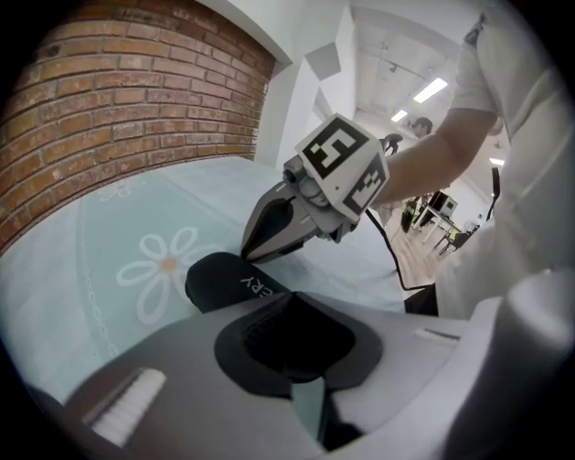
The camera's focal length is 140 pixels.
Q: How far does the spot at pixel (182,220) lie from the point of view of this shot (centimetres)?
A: It's roughly 21.6 cm from the lens.
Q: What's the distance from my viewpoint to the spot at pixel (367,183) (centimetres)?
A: About 10.8 cm from the camera.
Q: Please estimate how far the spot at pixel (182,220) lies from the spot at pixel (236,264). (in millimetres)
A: Close to 175 mm.
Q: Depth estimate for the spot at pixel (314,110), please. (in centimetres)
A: I'd estimate 136.6 cm.
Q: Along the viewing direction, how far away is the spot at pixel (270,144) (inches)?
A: Its depth is about 31.5 in.
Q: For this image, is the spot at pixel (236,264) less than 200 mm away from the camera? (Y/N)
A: Y
